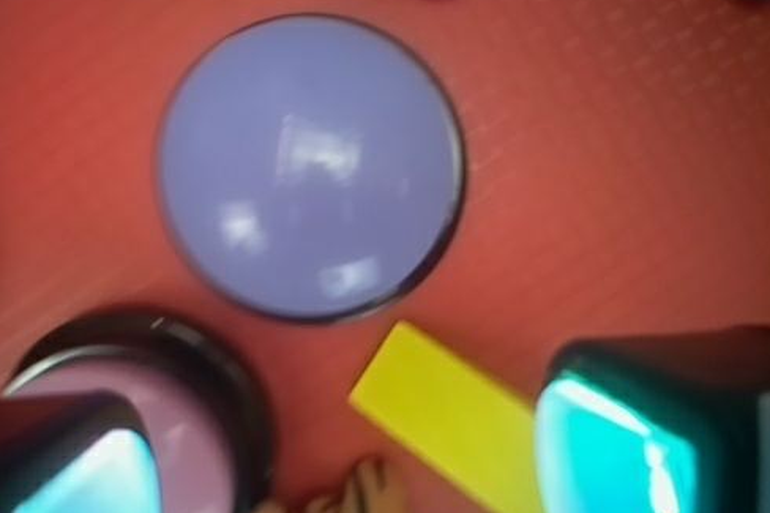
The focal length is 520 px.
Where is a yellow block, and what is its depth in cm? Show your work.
Location: (455, 422)
Edges: (434, 471), (500, 385)
Apparent span = √((500 - 434)² + (471 - 385)²) = 108 px
Real span ≈ 3.3 cm
Depth = focal length × real span / apparent span = 520 × 3.3 / 108 = 15.9 cm
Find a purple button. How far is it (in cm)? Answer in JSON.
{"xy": [313, 168], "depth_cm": 13.2}
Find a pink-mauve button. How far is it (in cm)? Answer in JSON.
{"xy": [180, 458], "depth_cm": 13.7}
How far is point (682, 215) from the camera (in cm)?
16.8
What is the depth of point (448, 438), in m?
0.154
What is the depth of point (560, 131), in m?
0.166
